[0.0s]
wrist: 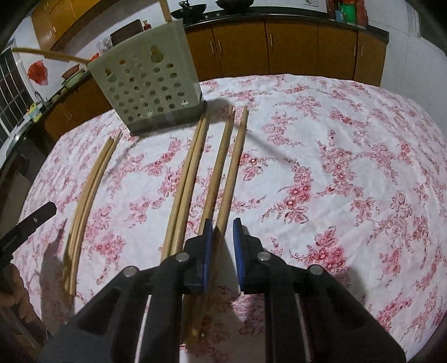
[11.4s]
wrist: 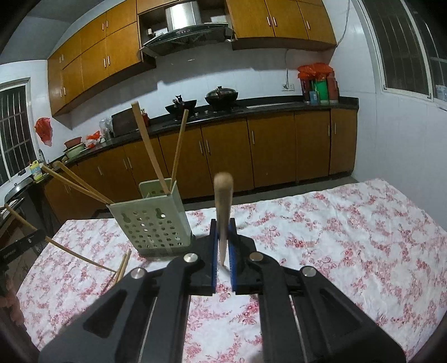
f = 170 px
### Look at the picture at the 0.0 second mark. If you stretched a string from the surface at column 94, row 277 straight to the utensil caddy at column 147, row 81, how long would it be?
The distance is about 23.6 cm.

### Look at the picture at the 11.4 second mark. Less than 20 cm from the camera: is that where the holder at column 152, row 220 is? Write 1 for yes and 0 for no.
0

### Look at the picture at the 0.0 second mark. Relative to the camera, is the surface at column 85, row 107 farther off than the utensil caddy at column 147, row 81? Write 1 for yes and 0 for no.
1

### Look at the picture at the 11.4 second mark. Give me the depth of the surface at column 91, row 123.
That's 179.2 cm.

